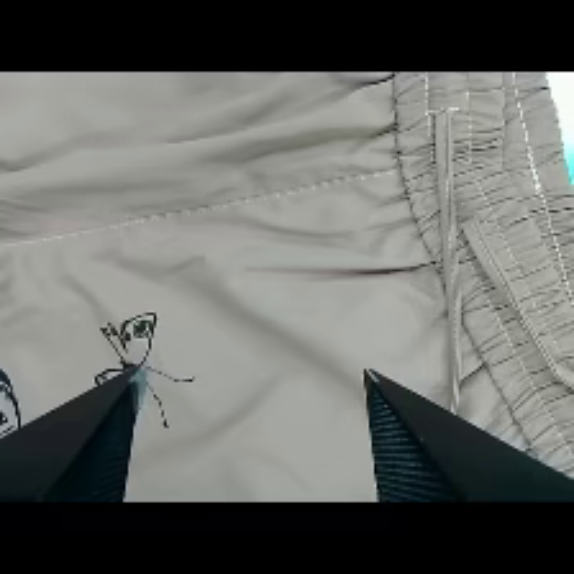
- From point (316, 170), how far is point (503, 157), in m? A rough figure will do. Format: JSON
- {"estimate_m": 0.10}
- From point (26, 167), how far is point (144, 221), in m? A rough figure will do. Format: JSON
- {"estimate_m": 0.09}
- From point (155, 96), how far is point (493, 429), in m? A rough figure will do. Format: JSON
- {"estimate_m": 0.28}
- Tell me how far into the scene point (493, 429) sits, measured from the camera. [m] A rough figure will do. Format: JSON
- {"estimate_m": 0.33}
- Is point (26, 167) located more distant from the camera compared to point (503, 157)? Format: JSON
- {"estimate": true}
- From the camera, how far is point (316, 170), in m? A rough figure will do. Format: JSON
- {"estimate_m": 0.34}
